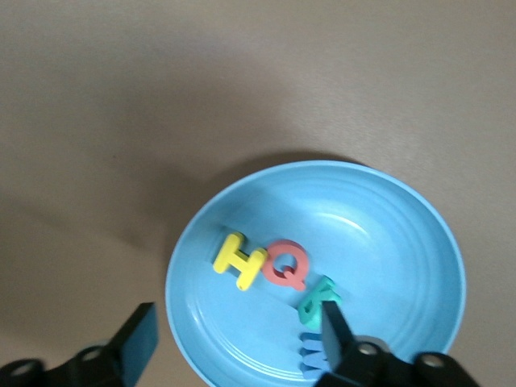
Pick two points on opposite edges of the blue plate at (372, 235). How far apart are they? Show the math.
Physical size ≈ 18.9 cm
Edge pixels: (166, 307), (452, 236)
Size in pixels = √((452 - 166)² + (307 - 236)²) = 295 px
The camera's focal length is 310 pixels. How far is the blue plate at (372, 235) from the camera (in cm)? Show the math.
Depth = focal length × physical size / size in pixels = 310 × 18.9 / 295 = 19.9 cm
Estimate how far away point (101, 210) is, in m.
0.218
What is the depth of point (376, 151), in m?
0.203
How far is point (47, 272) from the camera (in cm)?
23.1
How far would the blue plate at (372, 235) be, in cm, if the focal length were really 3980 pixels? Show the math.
Depth = focal length × physical size / size in pixels = 3980 × 18.9 / 295 = 255.0 cm
